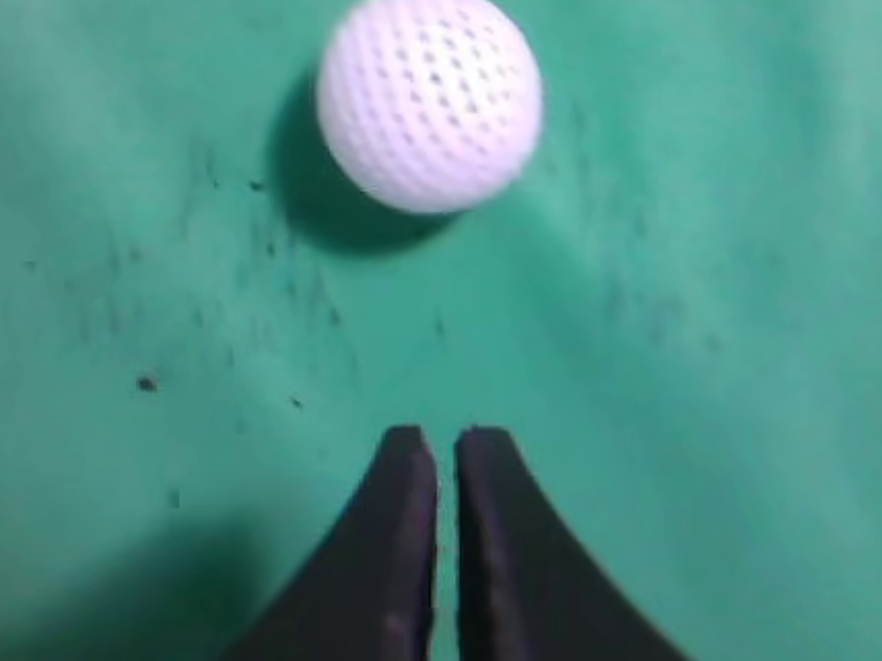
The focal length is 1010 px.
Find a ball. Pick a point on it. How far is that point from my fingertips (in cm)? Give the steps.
Where the fingertips would meet: pixel (438, 419), depth ≈ 12.1 cm
Ball: pixel (431, 89), depth ≈ 17.6 cm
Forward = object depth − fingertip depth = 17.6 − 12.1 = 5.5 cm
Right of the fingertips ≈ -0.2 cm
Down from the fingertips ≈ -4.6 cm
Distance = √(forward² + right² + down²) = √(5.5² + (-0.2)² + (-4.6)²) = 7.2 cm
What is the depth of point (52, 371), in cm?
22.2
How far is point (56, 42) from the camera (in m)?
0.22
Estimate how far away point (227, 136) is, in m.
0.22
